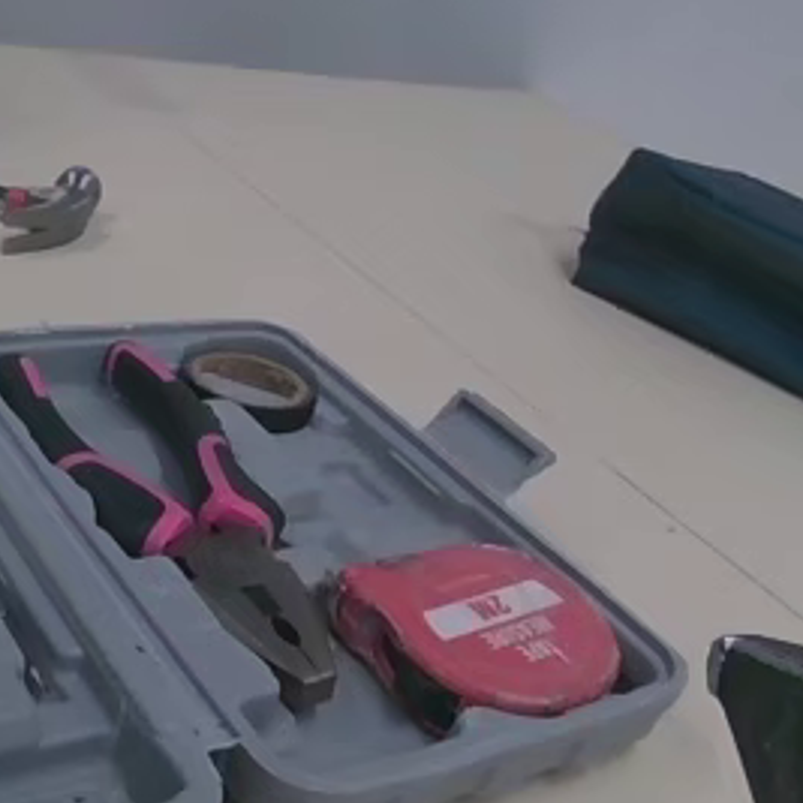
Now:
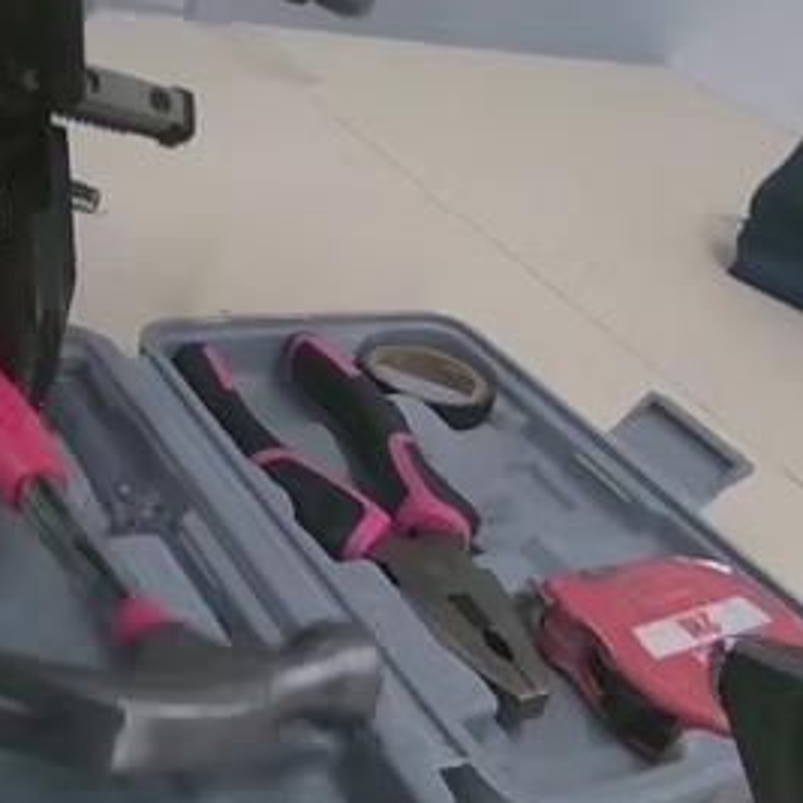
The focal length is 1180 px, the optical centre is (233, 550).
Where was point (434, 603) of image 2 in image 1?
[227, 594]
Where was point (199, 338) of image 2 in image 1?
[18, 349]
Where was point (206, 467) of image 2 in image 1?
[7, 472]
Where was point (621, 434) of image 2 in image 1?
[433, 431]
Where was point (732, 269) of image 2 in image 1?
[575, 279]
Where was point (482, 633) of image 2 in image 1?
[272, 620]
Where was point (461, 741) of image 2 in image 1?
[235, 723]
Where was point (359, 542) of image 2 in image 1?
[156, 539]
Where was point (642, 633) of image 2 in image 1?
[431, 616]
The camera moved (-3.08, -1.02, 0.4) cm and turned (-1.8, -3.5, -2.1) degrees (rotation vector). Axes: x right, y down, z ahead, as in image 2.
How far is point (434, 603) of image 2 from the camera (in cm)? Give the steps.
Same point in image 1: (227, 594)
Lens distortion: small
Without the rotation = (227, 594) rotated by (1.8, 3.5, 2.1) degrees = (298, 558)
Shift in x = 298 - 434 = -136 px
Pixels from centre = 298 - 233 = 65 px
Depth = (focal length * move right - pixels from centre * move ahead) / shift = (1180 * (-3.08) - 65 * 0.4) / (-136) = (-3634.4 - 26) / (-136) = -3660.4 / (-136) = 26.9 cm
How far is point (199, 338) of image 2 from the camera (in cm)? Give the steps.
Same point in image 1: (18, 349)
Lens distortion: small
Without the rotation = (18, 349) rotated by (1.8, 3.5, 2.1) degrees = (99, 306)
Shift in x = 99 - 199 = -100 px
Pixels from centre = 99 - 233 = -134 px
Depth = (focal length * move right - pixels from centre * move ahead) / shift = (1180 * (-3.08) - (-134) * 0.4) / (-100) = (-3634.4 - (-53.6)) / (-100) = -3580.8 / (-100) = 35.8 cm
